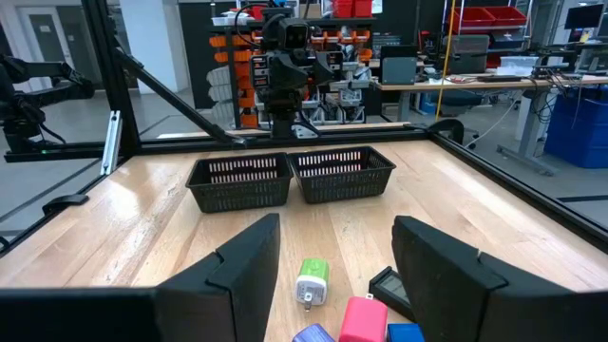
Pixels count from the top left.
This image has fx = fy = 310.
Q1. Tell me whether the jaws would still fall short of the metal prong @ (x=309, y=294) once pushed 7 cm along their axis.
A1. Yes

Q2. how do i move the hand so it points straight at the metal prong @ (x=309, y=294), left/right and up/down
A2. 0.8 cm left, 14.5 cm down

